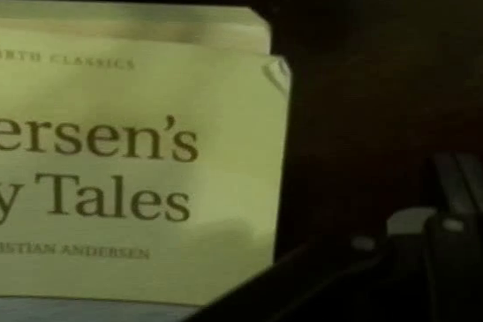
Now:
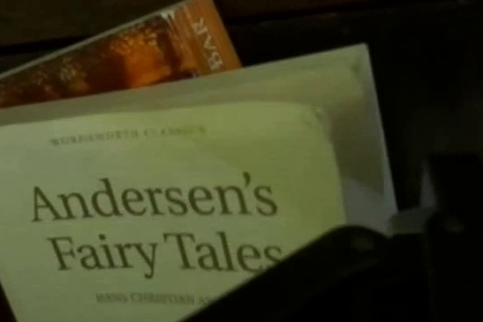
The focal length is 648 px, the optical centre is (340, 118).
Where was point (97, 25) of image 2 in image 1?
out of view
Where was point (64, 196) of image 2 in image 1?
moved
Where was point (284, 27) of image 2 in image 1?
out of view
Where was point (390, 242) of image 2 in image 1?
on the gripper
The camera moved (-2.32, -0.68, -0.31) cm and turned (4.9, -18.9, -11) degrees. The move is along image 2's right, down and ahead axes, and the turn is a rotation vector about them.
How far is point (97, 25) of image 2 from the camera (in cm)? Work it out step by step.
In image 1: out of view, so can't triangulate
Depth ≈ 22.4 cm
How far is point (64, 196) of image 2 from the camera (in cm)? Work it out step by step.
In image 1: it moved, so can't triangulate
Depth ≈ 18.8 cm
